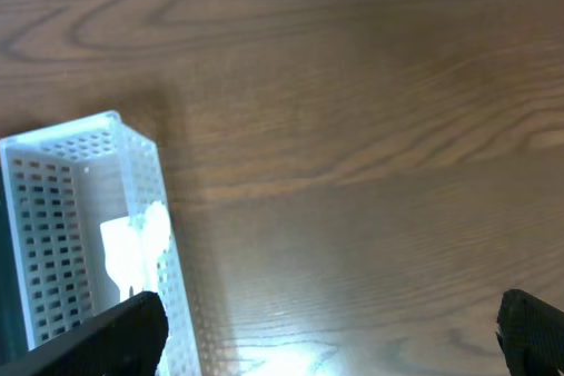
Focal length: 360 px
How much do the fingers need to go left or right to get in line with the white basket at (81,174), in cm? left 29.5 cm
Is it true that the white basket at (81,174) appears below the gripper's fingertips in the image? no
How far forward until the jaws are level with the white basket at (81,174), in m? 0.324 m
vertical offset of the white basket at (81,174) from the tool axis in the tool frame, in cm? down 9.3 cm
